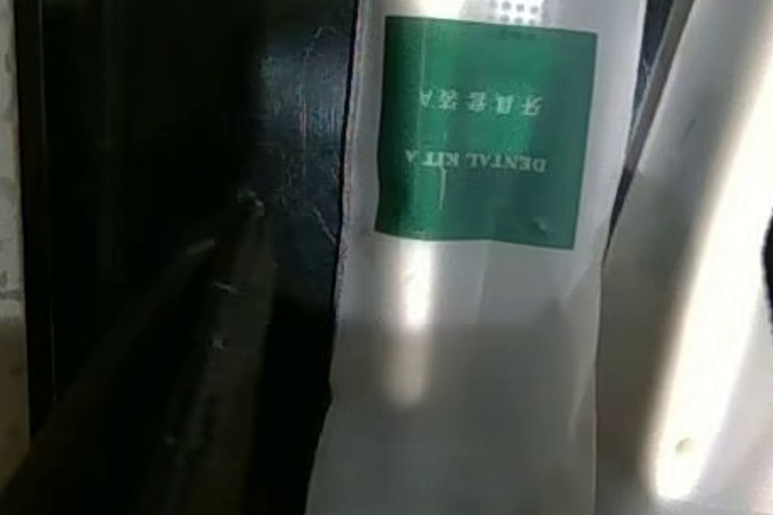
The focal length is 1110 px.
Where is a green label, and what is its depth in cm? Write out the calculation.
Position in the image: (486, 83)
Endpoints: (477, 239), (491, 23)
Size in the image = sqrt((491 - 477)**2 + (239 - 23)**2) = 216 px
Real size ~ 2.7 cm
Distance = focal length * real size / size in the image = 1110 * 2.7 / 216 = 13.9 cm
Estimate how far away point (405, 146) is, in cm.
14.2
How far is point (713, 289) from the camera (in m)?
0.156
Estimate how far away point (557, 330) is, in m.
0.150
